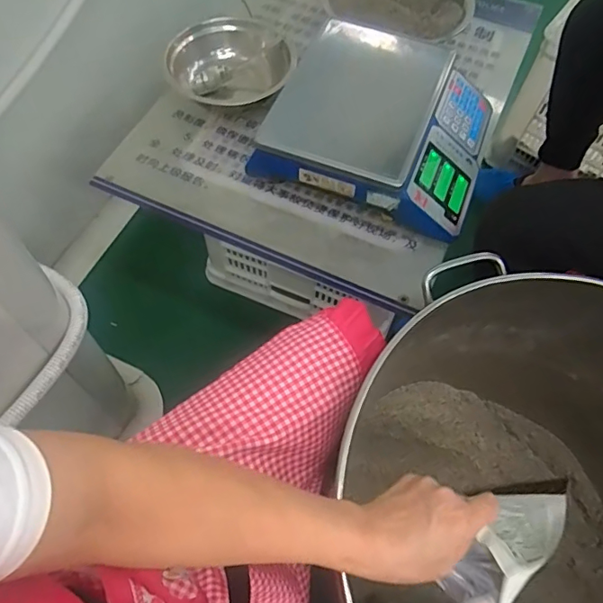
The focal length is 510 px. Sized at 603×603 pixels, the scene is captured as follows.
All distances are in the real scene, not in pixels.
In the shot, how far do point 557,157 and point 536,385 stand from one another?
1.743 ft

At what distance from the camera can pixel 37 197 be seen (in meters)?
0.99

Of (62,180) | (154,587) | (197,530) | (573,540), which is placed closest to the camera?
(197,530)

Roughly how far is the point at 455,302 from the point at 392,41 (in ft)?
1.65

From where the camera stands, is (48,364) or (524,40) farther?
(524,40)

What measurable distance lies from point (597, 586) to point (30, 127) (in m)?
1.22

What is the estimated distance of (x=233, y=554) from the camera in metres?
0.36

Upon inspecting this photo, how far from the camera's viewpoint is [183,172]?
0.83 m

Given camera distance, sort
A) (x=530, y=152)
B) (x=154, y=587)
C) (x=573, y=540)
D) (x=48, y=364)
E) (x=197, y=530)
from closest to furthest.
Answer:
(x=197, y=530) < (x=154, y=587) < (x=48, y=364) < (x=573, y=540) < (x=530, y=152)

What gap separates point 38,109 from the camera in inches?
34.77

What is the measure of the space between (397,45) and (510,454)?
74.2 centimetres

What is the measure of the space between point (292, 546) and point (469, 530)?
0.14 meters

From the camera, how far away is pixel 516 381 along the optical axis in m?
0.87

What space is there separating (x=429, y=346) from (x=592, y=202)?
0.29m

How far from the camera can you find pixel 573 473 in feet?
2.92

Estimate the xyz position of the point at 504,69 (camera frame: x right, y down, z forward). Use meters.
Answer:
(0.398, -0.454, 1.000)

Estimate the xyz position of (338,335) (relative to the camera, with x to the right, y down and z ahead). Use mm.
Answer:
(41, 37, 556)

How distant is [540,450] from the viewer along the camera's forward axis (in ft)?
3.03

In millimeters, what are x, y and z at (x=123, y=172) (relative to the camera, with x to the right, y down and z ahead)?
(-283, -206, 813)

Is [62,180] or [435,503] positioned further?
[62,180]

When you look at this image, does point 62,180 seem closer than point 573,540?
No

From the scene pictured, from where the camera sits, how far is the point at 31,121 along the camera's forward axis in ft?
2.92

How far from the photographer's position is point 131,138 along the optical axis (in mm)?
874
